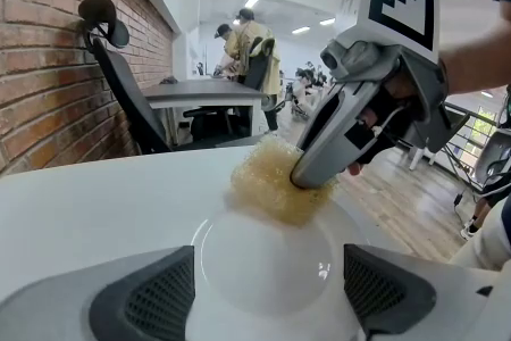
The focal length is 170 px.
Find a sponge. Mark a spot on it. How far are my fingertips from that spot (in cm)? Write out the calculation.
Where the fingertips would meet: pixel (285, 245), depth ≈ 11.0 cm
Sponge: pixel (270, 181), depth ≈ 15.1 cm
Ahead = object depth − fingertip depth = 15.1 − 11.0 = 4.1 cm
Right of the fingertips ≈ -1.0 cm
Down from the fingertips ≈ -4.0 cm
Distance = √(ahead² + right² + down²) = √(4.1² + (-1.0)² + (-4.0)²) = 5.8 cm
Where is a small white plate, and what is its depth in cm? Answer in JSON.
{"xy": [266, 266], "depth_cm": 11.0}
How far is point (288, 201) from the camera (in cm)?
15.1
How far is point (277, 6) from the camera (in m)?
3.011
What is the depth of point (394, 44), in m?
0.083
